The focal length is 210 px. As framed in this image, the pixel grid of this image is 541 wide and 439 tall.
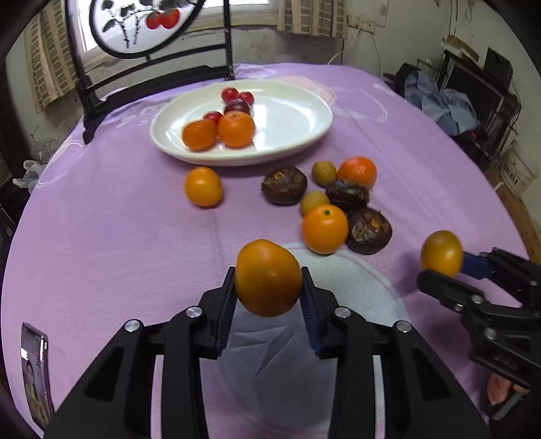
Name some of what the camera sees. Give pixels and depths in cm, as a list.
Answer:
- white plate (297, 148): 20.4 cm

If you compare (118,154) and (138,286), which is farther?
(118,154)

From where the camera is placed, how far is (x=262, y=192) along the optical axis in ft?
0.632

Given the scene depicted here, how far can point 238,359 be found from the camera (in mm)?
122

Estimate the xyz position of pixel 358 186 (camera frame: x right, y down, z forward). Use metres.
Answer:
(0.079, -0.031, 0.167)

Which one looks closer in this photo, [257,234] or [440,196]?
[257,234]

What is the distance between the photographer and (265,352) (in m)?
0.125

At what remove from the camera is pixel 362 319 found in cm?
7.1

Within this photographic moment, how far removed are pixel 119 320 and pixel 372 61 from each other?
4.843ft

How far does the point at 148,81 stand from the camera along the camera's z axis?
32.0cm

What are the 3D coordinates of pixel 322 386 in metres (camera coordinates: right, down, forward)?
(0.038, 0.115, 0.108)

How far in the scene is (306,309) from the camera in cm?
9.4

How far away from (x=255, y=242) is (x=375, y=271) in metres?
0.115

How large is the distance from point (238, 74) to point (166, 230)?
45.7cm

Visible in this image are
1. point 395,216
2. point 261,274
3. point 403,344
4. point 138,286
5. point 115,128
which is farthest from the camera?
point 115,128

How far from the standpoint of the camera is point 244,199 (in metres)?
0.200

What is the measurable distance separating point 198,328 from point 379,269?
15.2cm

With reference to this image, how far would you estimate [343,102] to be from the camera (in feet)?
1.074
